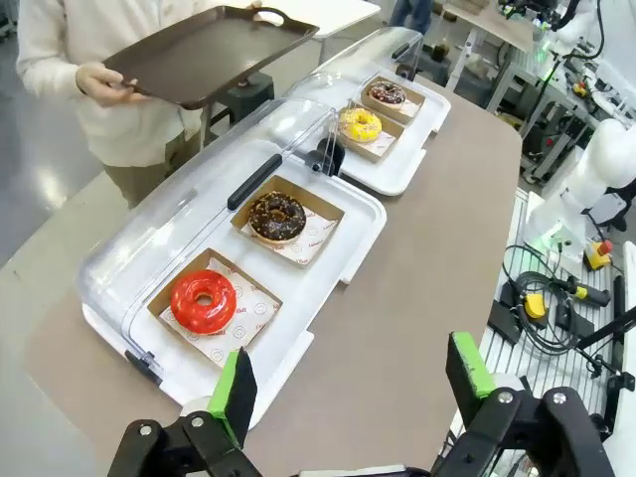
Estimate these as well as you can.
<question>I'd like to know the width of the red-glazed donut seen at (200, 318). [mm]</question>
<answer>89</answer>
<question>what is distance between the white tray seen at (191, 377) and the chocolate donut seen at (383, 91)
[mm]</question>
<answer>746</answer>
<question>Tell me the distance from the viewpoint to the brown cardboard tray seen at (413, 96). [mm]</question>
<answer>879</answer>
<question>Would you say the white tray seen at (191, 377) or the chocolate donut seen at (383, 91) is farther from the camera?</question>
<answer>chocolate donut</answer>
